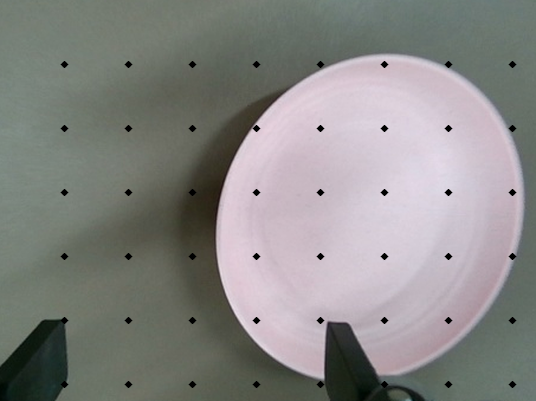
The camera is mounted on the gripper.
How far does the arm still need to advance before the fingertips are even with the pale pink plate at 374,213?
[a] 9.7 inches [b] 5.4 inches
b
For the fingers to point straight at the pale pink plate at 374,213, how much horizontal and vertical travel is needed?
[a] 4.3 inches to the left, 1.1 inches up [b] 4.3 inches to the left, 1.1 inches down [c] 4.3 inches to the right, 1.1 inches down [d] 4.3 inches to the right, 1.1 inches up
d
